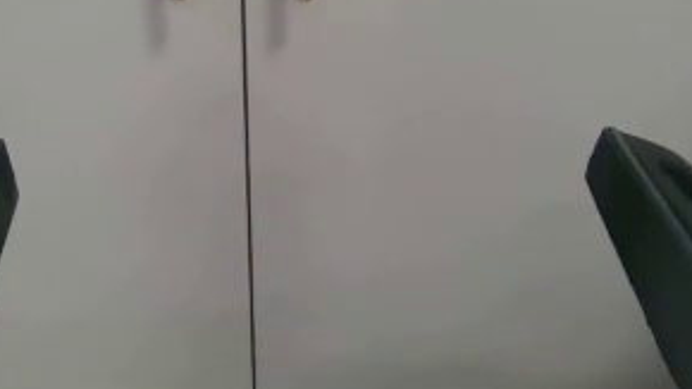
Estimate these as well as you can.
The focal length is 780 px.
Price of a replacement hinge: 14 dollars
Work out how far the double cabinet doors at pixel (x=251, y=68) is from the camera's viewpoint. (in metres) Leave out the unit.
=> 0.543
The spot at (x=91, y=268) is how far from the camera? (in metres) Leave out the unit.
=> 0.640
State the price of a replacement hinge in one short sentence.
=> A replacement hinge costs 14 dollars.
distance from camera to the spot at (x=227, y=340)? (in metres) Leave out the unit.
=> 0.699
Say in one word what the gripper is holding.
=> Nothing
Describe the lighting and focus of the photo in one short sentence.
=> The light is dim and soft, and the image is slightly blurry.
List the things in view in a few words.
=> Pale grey cabinet doors, dark gripper fingers
